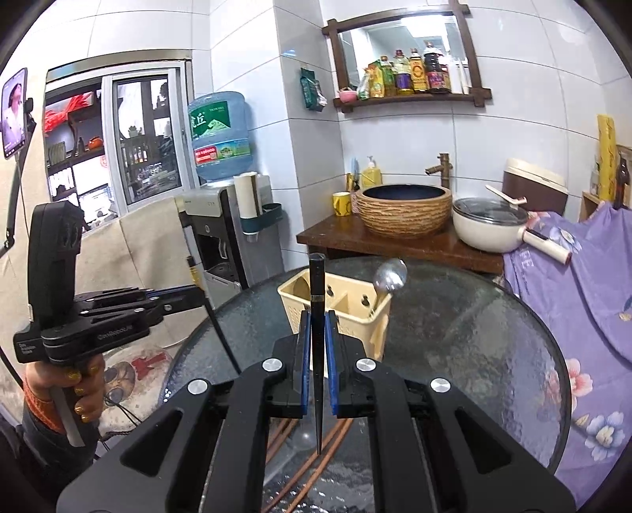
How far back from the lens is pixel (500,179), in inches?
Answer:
32.2 in.
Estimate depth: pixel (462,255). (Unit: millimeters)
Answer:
655 mm.
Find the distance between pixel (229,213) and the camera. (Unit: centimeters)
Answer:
90.3 cm.
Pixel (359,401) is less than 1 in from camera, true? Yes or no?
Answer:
No.
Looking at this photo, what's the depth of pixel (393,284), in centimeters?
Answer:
29.1 cm.
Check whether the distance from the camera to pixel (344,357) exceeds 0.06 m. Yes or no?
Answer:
Yes.
